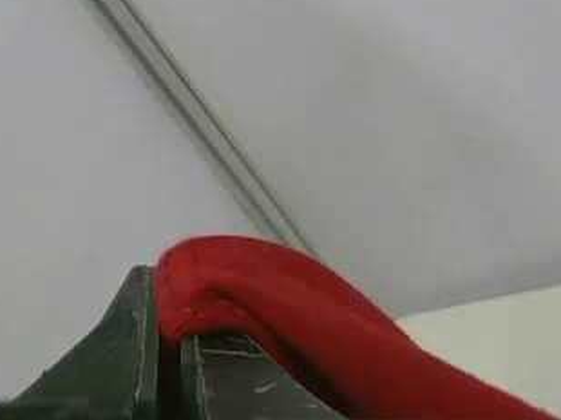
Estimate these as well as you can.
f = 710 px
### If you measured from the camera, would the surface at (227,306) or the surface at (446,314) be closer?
the surface at (227,306)

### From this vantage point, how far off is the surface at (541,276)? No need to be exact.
~86 centimeters

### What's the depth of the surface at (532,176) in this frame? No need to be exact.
~77 centimeters

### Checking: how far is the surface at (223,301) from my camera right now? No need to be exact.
~12 centimeters

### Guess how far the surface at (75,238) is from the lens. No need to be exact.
~54 centimeters

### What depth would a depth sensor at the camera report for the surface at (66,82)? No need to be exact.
~58 centimeters

